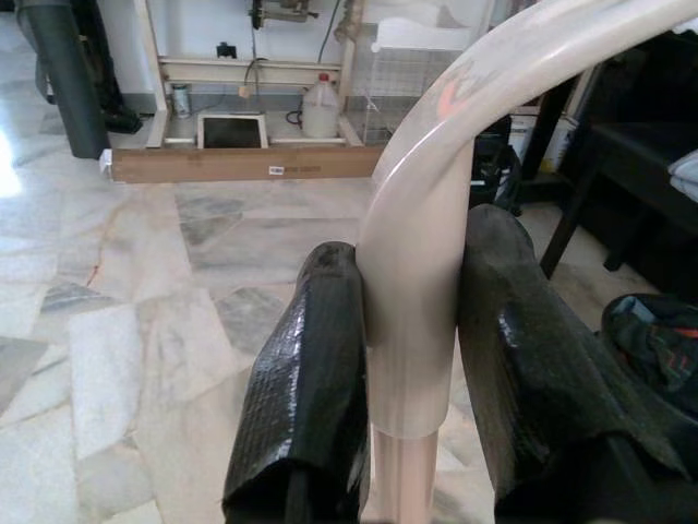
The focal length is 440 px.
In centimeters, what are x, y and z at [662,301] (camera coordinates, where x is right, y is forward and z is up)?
(57.8, 80.8, -8.8)

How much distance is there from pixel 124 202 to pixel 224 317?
0.60 metres

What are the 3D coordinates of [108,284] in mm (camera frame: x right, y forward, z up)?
(-593, 1083, -74)

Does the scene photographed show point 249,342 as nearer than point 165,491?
No

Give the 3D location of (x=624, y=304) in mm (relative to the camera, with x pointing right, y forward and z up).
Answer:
(516, 821, -93)

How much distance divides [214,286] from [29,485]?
52.4 cm

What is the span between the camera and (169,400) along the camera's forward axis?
86.1 centimetres

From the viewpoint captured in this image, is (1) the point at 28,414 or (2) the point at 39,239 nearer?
(1) the point at 28,414

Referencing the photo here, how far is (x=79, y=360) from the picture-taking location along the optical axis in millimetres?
910

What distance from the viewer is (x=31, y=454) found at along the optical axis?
76.2 centimetres

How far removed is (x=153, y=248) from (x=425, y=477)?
121.8cm

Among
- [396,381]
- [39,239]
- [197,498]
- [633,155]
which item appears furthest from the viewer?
[39,239]

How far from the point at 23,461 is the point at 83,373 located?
0.18 metres

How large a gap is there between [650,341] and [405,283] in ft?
2.77

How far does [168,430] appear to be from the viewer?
81.4 centimetres

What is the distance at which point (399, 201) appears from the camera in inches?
2.88

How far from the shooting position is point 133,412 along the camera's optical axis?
32.87 inches

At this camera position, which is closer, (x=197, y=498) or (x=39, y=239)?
(x=197, y=498)

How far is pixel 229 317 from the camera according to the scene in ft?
3.41

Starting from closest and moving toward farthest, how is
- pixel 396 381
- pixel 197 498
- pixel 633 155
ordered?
pixel 396 381 → pixel 197 498 → pixel 633 155

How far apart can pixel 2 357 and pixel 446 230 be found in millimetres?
1115

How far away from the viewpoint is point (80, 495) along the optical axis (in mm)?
720

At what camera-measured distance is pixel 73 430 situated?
2.618ft
